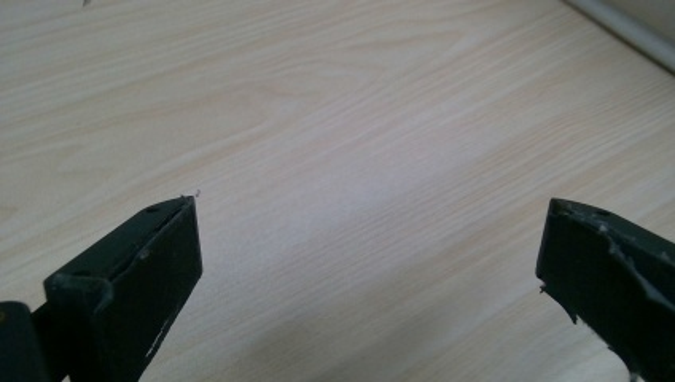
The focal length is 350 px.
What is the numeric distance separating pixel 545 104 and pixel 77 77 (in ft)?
0.82

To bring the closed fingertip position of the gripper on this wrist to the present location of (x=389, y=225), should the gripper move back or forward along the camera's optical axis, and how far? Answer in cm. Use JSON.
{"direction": "forward", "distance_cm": 3.0}

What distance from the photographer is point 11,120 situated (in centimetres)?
17.3

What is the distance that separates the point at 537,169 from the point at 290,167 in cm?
11.3

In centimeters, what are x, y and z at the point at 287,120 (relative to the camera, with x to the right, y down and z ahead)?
(-2.5, -3.5, 17.1)

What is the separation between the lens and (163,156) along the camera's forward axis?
16.1 cm

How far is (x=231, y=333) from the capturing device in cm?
12.4

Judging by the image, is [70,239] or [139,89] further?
[139,89]

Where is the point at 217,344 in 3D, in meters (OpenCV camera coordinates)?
(-0.043, 0.054, 0.122)

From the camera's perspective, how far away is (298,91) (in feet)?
0.59

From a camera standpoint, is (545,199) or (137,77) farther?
(137,77)

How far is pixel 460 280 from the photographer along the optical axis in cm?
13.2

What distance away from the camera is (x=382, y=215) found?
14.6cm

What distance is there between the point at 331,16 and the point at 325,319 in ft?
0.58

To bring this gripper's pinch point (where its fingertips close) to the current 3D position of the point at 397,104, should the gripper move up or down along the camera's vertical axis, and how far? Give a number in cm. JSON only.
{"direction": "up", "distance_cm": 5.2}

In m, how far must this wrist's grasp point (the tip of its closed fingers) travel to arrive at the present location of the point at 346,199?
0.04

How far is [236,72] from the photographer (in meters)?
0.19

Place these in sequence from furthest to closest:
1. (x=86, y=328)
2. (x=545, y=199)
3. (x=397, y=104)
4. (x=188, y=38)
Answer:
(x=188, y=38), (x=397, y=104), (x=545, y=199), (x=86, y=328)

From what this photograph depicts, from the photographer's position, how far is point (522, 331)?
12.3 centimetres

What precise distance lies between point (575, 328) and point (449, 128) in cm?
9.7

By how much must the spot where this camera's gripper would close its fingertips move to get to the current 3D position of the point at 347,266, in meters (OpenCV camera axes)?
(-0.006, 0.022, 0.022)

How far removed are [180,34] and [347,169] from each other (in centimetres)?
13.7

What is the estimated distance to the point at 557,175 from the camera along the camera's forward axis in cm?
15.5

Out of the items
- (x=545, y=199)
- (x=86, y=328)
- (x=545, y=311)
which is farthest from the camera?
(x=545, y=199)

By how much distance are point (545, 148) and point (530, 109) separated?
25 mm

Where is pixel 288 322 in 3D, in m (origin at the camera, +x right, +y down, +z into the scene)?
(-0.018, 0.048, 0.125)

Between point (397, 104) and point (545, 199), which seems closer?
point (545, 199)
